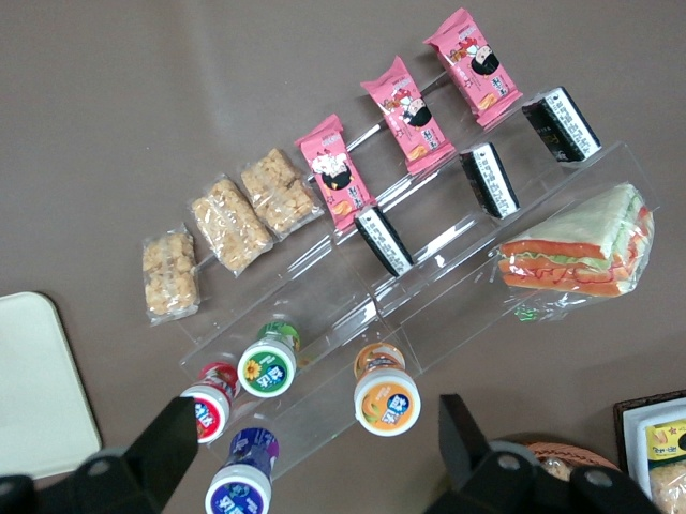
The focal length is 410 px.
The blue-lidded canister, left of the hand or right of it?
left
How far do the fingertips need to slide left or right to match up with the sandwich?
right 18.8 centimetres
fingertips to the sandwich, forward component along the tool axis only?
15.3 centimetres
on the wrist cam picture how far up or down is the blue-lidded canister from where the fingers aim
down 17.0 centimetres
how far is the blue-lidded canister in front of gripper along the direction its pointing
17.6 centimetres
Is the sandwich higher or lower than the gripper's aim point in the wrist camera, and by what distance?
up 4.1 centimetres
